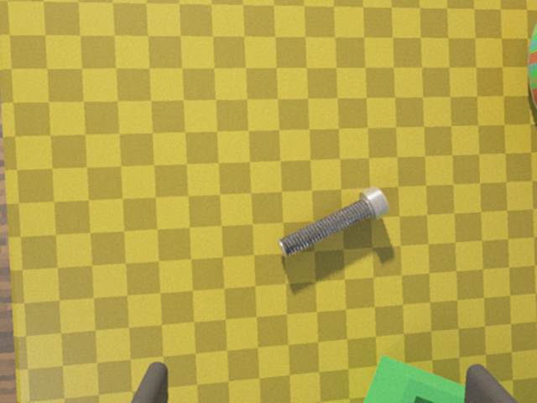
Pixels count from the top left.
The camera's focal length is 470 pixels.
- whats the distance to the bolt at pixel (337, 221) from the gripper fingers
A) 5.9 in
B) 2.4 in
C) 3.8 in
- B
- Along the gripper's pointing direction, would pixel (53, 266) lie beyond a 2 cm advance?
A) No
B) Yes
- B
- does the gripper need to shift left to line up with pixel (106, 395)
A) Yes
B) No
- A
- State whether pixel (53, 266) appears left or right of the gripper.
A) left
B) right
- A
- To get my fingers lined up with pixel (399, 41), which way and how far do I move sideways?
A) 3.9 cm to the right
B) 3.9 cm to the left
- A
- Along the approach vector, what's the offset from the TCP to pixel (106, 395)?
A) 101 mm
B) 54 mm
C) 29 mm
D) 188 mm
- C
